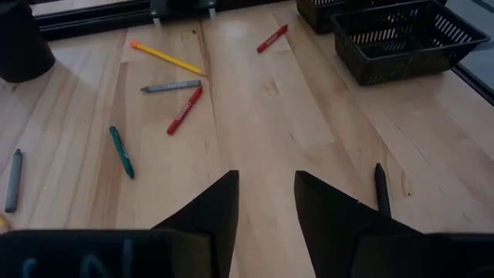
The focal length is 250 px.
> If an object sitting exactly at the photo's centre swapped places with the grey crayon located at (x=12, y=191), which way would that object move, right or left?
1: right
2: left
2
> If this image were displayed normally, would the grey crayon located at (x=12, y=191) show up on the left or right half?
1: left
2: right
1
